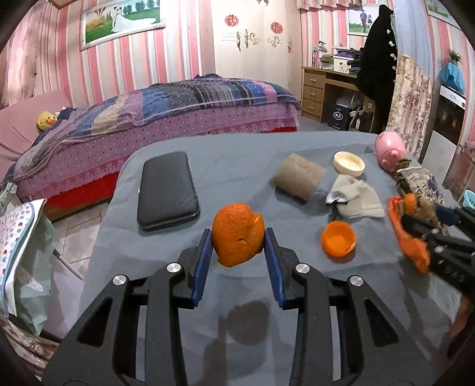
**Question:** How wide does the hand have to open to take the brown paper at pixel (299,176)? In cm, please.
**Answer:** 5.4 centimetres

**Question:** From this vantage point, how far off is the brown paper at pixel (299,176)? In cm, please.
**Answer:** 22.2 centimetres

